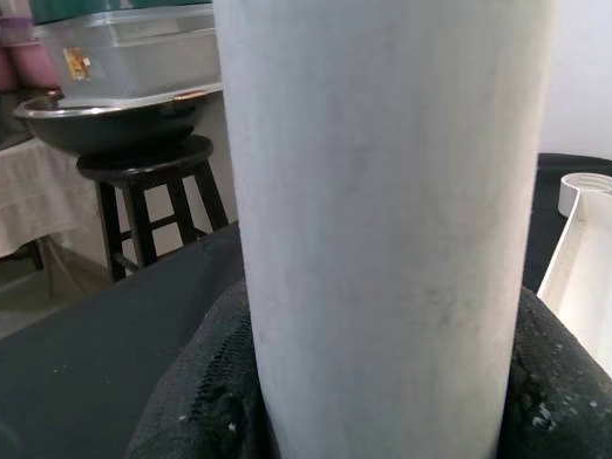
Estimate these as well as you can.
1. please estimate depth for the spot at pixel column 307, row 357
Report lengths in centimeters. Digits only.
5.6
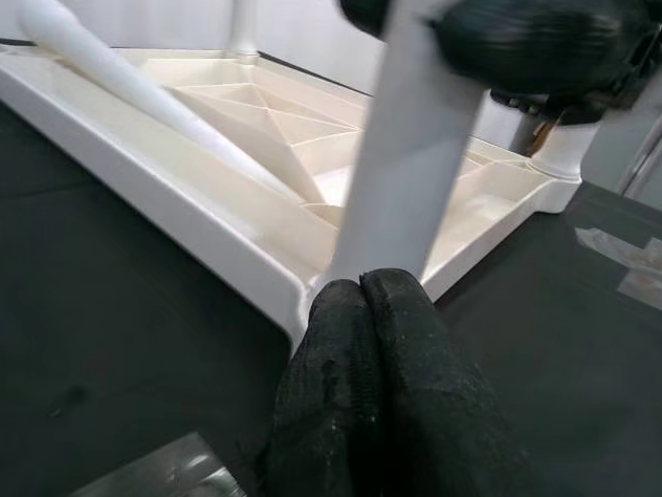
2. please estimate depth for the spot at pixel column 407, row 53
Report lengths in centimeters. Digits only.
12.2
